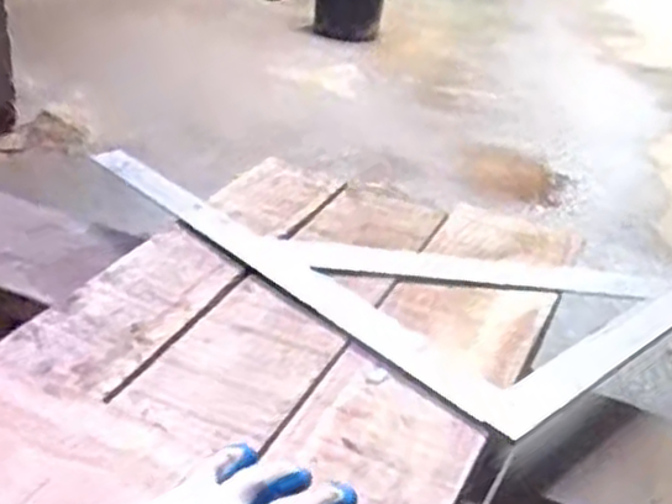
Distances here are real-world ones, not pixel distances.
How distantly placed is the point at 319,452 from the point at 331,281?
0.222 m

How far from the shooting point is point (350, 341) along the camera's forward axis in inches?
28.66

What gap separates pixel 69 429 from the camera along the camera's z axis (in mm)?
567

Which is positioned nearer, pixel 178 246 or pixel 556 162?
pixel 178 246

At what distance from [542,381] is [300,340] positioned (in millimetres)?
203

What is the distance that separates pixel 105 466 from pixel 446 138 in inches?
74.71

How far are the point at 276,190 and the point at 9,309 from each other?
0.307 meters

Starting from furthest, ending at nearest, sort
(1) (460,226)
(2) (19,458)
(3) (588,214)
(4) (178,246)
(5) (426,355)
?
(3) (588,214)
(1) (460,226)
(4) (178,246)
(5) (426,355)
(2) (19,458)

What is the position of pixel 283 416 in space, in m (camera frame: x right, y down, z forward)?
(-0.040, 0.125, 0.651)

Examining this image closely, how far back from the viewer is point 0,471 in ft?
1.751

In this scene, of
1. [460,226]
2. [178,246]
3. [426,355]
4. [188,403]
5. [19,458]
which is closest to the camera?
[19,458]

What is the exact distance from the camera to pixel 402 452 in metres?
0.621

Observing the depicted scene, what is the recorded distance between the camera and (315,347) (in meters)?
0.719

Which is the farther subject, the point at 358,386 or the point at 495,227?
the point at 495,227

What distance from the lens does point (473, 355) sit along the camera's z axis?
0.730 m

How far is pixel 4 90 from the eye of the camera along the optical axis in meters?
2.032

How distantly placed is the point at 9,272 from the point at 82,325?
0.176 meters

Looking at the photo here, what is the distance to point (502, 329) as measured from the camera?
2.527ft

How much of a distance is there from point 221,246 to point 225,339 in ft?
0.463

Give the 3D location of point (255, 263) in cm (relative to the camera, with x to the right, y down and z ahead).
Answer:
(-7.7, 1.1, 82.0)

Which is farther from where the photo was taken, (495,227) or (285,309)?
(495,227)

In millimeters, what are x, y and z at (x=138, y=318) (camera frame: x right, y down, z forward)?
(-169, 57, 735)

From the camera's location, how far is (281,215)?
0.909 metres
